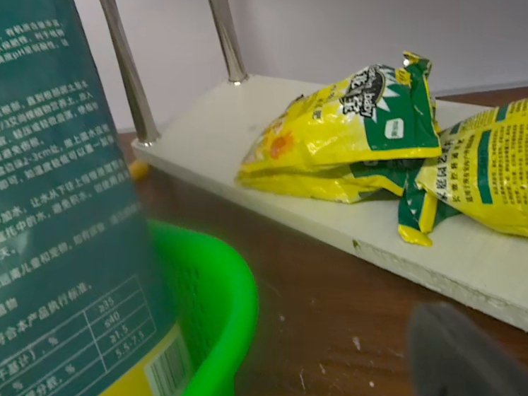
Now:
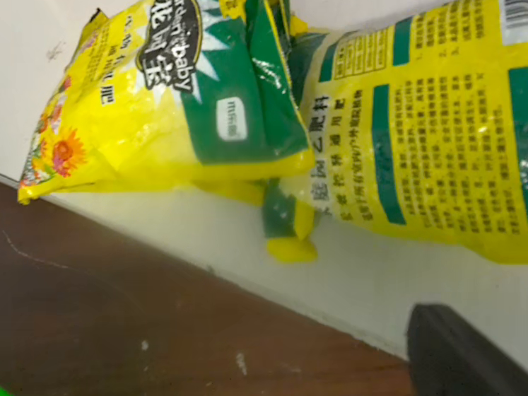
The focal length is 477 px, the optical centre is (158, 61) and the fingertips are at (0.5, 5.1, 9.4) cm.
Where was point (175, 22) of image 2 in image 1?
[367, 83]
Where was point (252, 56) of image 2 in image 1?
[412, 102]
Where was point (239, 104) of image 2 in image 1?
[401, 122]
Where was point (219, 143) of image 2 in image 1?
[385, 140]
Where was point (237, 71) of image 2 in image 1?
[402, 107]
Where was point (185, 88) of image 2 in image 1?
[367, 115]
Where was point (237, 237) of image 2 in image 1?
[377, 228]
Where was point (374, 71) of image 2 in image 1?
[484, 125]
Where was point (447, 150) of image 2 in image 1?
[519, 156]
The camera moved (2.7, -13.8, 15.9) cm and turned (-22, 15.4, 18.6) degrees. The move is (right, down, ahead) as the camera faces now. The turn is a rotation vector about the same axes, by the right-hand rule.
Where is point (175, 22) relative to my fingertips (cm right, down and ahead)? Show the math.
In image 1: (367, 83)
Lens distortion: small
With the camera's turn undone = (367, 83) rotated by (22, -15.4, -18.6) degrees = (204, -148)
Shift in y = -148 − 22 = -170 px
Pixels from centre = -148 − 61 = -209 px
Depth = (focal length × move down − pixels from centre × move ahead) / shift = (477 × (-13.8) − (-209) × 15.9) / (-170) = (-6582.6 − (-3323.1)) / (-170) = -3259.5 / (-170) = 19.2 cm
Right of the camera = (x − centre x) × depth / focal length = (175 − 158) × 19.2 / 477 = 0.7 cm
Down from the camera = (y − centre y) × depth / focal length = (22 − 61) × 19.2 / 477 = -1.6 cm
Offset = (right, down, depth) − fingertips = (0.7, -1.6, 19.2) − (0.5, 5.1, 9.4) = (0.2, -6.7, 9.8) cm
Between the fingers? no
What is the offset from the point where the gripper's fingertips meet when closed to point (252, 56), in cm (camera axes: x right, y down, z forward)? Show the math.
In image 1: (412, 102)
Lens distortion: small
With the camera's turn undone = (412, 102) rotated by (22, -15.4, -18.6) degrees = (247, -141)
Shift in y = -141 − 56 = -197 px
Pixels from centre = -141 − 61 = -202 px
Depth = (focal length × move down − pixels from centre × move ahead) / shift = (477 × (-13.8) − (-202) × 15.9) / (-197) = (-6582.6 − (-3211.8)) / (-197) = -3370.8 / (-197) = 17.1 cm
Right of the camera = (x − centre x) × depth / focal length = (252 − 158) × 17.1 / 477 = 3.4 cm
Down from the camera = (y − centre y) × depth / focal length = (56 − 61) × 17.1 / 477 = -0.2 cm
Offset = (right, down, depth) − fingertips = (3.4, -0.2, 17.1) − (0.5, 5.1, 9.4) = (2.9, -5.3, 7.7) cm
Between the fingers? no
